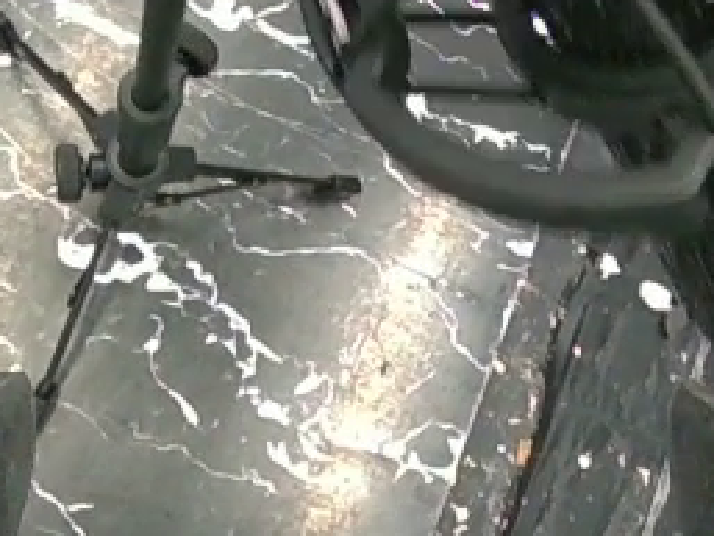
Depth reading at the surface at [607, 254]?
543 mm
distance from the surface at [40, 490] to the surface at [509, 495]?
212 mm
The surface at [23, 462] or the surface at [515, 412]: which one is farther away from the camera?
the surface at [515, 412]
